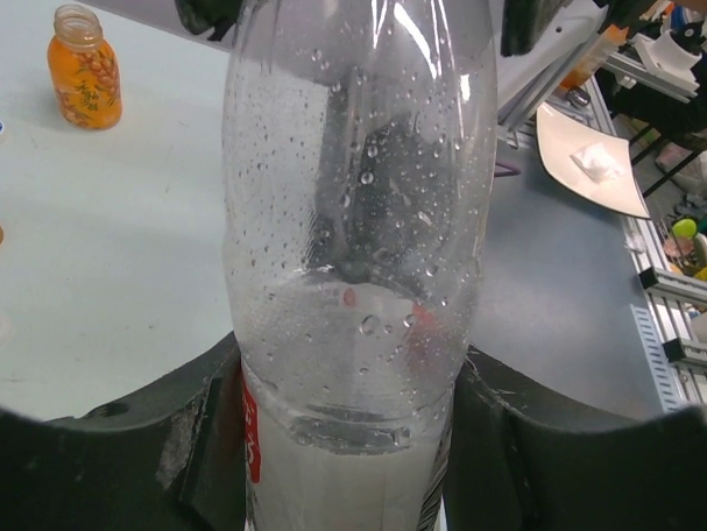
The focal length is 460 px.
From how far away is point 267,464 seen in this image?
87 mm

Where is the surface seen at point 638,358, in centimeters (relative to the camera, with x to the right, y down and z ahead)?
(40.3, 13.1, 63.6)

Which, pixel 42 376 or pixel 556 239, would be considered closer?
pixel 42 376

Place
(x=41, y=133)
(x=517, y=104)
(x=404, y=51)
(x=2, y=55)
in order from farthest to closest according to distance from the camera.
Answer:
1. (x=517, y=104)
2. (x=2, y=55)
3. (x=41, y=133)
4. (x=404, y=51)

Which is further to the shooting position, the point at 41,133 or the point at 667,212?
the point at 667,212

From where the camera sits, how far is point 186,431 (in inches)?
2.96

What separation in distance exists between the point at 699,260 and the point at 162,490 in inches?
104.14

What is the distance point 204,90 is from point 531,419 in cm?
63.8

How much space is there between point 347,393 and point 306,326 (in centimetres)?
1.4

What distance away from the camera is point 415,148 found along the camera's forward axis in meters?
0.072

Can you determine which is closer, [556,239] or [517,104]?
[556,239]

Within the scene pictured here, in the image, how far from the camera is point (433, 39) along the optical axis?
0.070 metres

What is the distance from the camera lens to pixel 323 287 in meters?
0.077

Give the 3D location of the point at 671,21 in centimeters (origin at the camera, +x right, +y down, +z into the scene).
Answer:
(81.1, -62.2, 116.1)

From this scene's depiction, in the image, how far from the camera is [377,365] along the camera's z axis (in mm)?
79

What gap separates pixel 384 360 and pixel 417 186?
3.0cm

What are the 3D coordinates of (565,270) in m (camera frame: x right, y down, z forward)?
(0.315, 0.008, 0.673)

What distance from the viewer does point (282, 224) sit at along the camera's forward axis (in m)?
0.077

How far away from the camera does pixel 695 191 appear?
256.5 centimetres

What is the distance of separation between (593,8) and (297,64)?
436 millimetres

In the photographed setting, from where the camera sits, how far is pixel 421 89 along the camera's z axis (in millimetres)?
70

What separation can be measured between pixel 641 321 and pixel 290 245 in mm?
753

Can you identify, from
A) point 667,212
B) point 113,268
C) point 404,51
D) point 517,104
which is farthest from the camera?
point 667,212
